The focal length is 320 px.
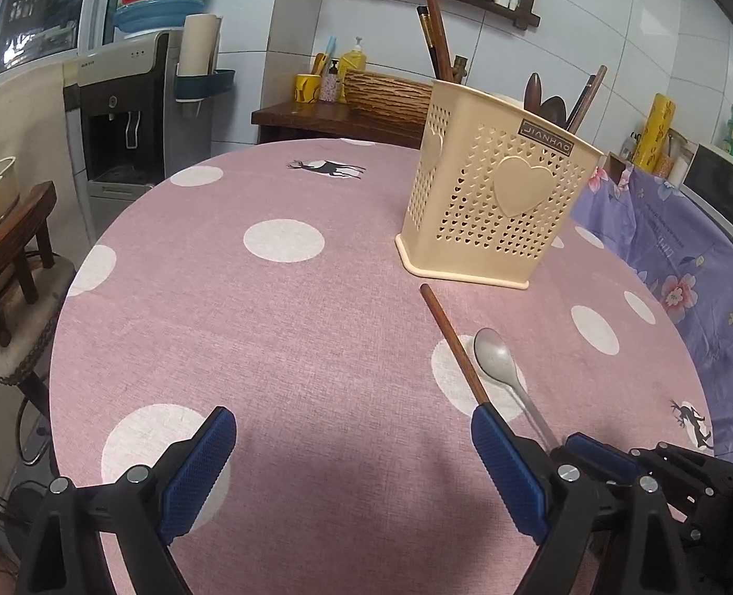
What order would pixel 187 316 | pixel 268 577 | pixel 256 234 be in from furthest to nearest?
pixel 256 234
pixel 187 316
pixel 268 577

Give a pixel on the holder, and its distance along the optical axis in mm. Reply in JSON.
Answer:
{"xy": [499, 198], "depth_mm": 218}

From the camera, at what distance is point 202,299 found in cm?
19.7

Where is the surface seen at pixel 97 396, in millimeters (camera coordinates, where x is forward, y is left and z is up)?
(124, 149, -52)

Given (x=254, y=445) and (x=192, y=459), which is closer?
(x=192, y=459)

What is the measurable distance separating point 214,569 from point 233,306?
0.514ft

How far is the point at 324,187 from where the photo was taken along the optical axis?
0.366 m

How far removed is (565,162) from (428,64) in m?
1.067

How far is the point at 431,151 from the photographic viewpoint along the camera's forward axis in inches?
8.57

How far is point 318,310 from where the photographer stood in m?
0.211

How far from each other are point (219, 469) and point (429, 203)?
0.211m

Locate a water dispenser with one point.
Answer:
(123, 115)

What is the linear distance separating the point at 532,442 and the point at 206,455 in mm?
100

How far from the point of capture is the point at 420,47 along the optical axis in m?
0.900

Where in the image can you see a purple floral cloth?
[681,260]

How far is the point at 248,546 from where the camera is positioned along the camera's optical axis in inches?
3.81

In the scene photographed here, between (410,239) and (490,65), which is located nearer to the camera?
(410,239)

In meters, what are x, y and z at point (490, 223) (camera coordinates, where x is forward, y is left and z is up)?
(0.235, -0.098, 0.059)

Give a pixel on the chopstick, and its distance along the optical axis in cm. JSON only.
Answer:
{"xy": [451, 345], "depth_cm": 20.7}

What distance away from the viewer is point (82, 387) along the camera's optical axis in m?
0.124

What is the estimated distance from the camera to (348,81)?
0.755 meters

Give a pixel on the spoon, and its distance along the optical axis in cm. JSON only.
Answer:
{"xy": [496, 361], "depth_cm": 19.2}
